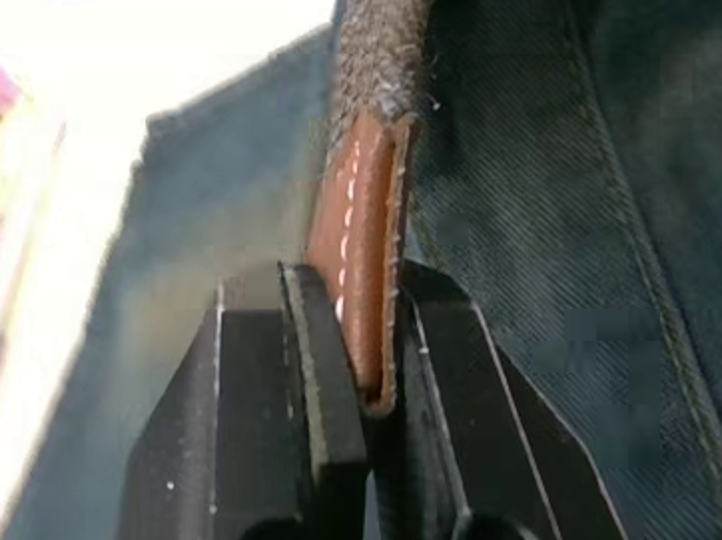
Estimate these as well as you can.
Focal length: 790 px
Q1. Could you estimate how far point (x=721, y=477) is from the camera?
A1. Looks like 4.7 in.

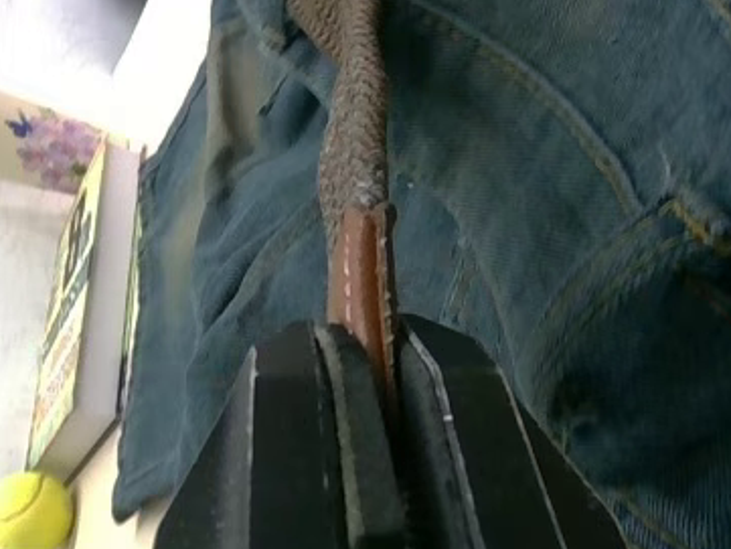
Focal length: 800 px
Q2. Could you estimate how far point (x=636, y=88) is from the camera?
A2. Looks like 5.4 in.

